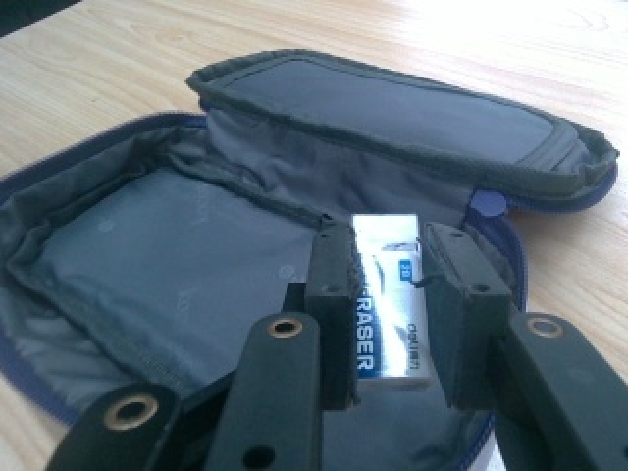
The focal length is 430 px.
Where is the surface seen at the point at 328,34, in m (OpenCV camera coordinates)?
(0.012, -0.158, 0.334)

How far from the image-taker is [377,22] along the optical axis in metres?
0.335

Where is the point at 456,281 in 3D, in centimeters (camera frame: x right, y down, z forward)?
(2.7, 0.9, 7.8)

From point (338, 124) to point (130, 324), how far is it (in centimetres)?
12.1

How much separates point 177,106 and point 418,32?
0.186 meters

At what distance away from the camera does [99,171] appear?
22.5cm

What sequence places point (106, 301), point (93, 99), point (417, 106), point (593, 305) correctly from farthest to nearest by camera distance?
1. point (93, 99)
2. point (417, 106)
3. point (106, 301)
4. point (593, 305)

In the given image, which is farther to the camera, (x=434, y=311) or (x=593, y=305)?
(x=593, y=305)

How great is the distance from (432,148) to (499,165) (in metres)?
0.027

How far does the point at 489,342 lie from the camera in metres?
0.073

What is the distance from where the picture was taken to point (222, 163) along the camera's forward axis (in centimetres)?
23.6

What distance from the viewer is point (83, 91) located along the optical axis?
0.332 metres

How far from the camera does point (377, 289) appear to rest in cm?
10.8

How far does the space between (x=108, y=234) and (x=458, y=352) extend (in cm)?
18.8

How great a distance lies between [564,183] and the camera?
14.3 centimetres

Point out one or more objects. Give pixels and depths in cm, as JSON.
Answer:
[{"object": "eraser", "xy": [389, 295], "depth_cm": 10.6}]

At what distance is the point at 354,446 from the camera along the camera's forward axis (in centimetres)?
13.7

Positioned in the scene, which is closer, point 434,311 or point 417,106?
point 434,311
